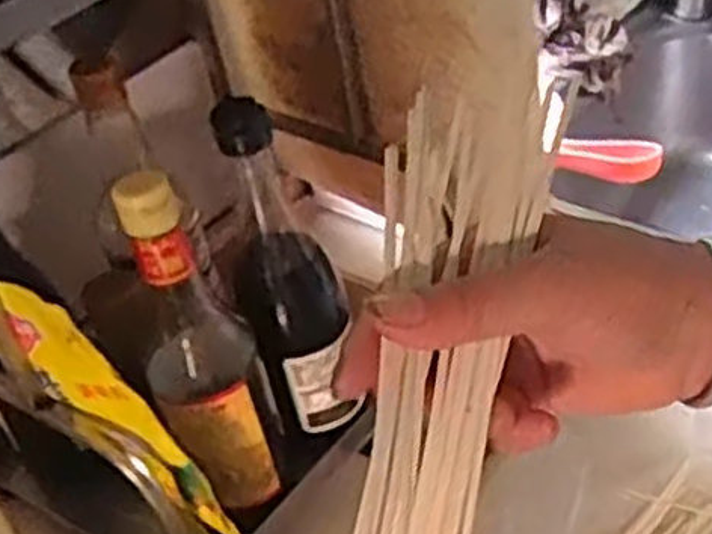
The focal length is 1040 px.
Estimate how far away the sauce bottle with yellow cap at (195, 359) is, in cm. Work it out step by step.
Edges: (159, 169), (226, 509)
True size ≈ 19.7 cm
Size in the image = √((226 - 159)² + (509 - 169)²) = 347 px
Depth = focal length × true size / size in the image = 1040 × 19.7 / 347 = 59.0 cm
